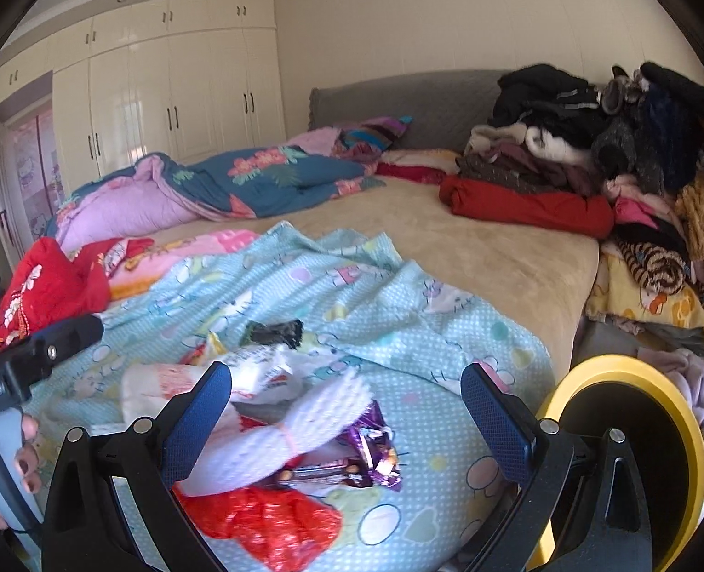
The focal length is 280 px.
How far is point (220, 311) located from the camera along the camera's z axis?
1.130 feet

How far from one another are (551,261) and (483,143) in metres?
0.51

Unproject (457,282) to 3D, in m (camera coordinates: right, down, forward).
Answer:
(0.167, -0.006, 0.426)

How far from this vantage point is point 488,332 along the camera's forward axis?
294mm

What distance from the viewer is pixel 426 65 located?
1365mm

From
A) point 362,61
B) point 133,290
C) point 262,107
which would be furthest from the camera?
point 262,107

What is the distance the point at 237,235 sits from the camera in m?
0.60

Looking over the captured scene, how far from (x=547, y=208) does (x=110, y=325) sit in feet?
3.28

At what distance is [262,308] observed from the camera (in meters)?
0.36

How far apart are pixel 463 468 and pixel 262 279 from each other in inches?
13.35

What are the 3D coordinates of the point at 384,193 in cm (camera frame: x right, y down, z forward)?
(12.0, -33.8, 98.8)

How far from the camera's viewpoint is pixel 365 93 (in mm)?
1595

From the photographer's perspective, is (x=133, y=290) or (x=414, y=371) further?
(x=133, y=290)

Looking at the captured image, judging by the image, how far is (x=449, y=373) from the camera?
25.3 centimetres

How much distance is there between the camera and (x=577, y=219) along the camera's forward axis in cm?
55.2

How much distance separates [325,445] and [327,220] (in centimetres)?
64.2

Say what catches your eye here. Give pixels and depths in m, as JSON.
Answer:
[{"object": "bed", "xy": [487, 243], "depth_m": 0.556}, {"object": "pale blue cartoon-print blanket", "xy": [395, 298], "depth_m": 0.358}]
